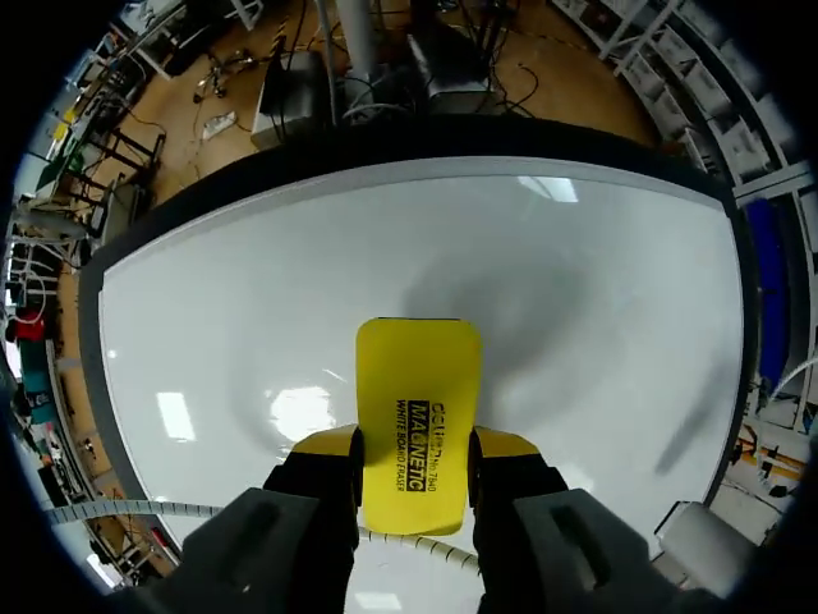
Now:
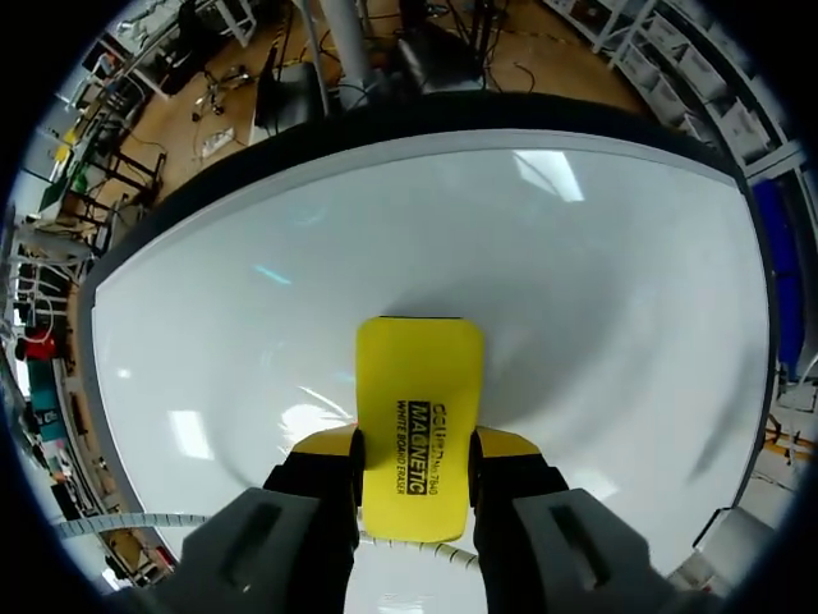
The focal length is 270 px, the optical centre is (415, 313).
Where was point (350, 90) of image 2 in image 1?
[357, 83]
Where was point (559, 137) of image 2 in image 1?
[558, 165]
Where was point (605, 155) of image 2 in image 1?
[597, 182]
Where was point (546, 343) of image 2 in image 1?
[530, 345]
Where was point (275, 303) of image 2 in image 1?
[299, 300]
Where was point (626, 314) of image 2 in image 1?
[602, 324]
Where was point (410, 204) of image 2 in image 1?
[423, 220]
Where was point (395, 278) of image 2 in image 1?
[408, 284]
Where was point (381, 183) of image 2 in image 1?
[398, 199]
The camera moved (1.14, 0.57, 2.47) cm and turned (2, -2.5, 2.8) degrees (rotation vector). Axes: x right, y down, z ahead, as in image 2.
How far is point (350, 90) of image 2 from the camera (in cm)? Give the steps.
Match in image 1: (357, 83)
Lens distortion: too large to triangulate
Estimated depth ≈ 63.3 cm
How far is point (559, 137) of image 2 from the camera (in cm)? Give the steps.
Match in image 1: (558, 165)
Lens distortion: too large to triangulate
Estimated depth ≈ 12.8 cm
